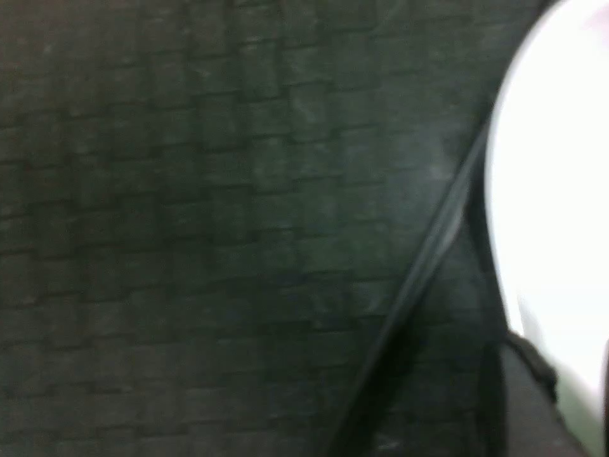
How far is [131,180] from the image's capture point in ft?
0.467

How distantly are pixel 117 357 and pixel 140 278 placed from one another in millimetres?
20

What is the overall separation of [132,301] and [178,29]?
0.215ft

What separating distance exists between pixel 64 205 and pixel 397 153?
81mm

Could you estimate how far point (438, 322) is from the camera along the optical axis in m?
0.129

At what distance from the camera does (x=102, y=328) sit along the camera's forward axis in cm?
14.3

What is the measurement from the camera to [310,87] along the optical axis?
0.135m

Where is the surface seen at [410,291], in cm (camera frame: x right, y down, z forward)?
(2.4, 1.4, 13.0)

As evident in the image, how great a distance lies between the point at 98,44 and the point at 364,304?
0.089 meters

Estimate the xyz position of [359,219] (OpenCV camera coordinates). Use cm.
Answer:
(1.3, -0.2, 13.2)

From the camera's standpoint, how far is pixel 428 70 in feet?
0.427

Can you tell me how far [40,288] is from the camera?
0.146 m

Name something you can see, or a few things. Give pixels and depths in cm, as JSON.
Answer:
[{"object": "spoon", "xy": [592, 165], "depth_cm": 12.2}]

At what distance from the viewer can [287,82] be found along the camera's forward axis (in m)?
0.136

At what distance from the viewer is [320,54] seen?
0.135 meters
